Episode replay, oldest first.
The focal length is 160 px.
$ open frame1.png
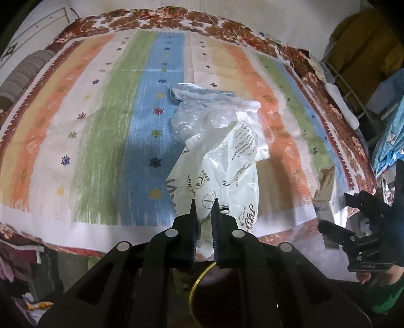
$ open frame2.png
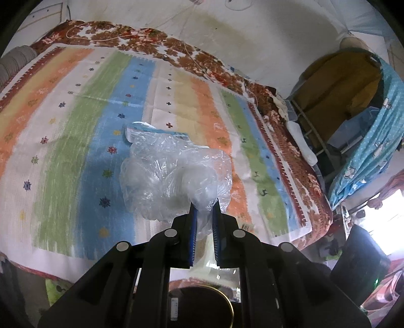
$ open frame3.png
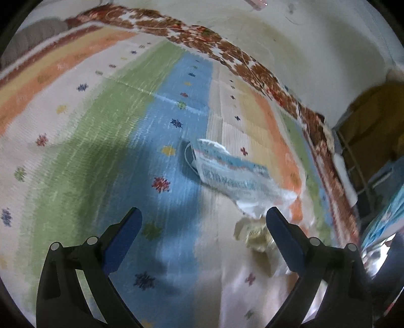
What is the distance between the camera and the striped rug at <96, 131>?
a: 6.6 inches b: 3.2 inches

a: 6.6 inches

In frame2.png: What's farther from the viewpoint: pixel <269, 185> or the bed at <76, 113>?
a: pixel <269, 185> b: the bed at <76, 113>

a: pixel <269, 185>

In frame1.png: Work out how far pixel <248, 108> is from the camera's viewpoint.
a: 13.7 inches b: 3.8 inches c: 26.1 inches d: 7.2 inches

a: 13.7 inches

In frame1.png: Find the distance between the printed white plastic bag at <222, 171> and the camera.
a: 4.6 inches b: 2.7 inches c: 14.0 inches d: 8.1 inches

a: 4.6 inches

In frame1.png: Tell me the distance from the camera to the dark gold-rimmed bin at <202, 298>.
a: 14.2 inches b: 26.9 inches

a: 14.2 inches

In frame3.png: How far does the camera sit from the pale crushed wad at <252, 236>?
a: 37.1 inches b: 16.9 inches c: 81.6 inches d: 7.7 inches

d: 7.7 inches

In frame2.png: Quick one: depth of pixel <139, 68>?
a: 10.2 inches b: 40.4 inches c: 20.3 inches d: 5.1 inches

c: 20.3 inches

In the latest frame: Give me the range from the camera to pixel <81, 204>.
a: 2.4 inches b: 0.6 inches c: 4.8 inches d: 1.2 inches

c: 4.8 inches

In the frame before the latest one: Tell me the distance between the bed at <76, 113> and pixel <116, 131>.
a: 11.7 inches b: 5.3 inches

b: 5.3 inches

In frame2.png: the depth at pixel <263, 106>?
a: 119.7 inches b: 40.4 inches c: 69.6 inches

b: 40.4 inches

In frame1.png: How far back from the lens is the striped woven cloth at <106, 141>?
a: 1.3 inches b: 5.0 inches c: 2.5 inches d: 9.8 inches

d: 9.8 inches

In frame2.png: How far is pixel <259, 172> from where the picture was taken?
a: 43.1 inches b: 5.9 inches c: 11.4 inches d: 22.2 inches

d: 22.2 inches

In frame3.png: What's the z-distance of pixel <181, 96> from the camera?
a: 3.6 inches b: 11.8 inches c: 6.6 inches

b: 11.8 inches

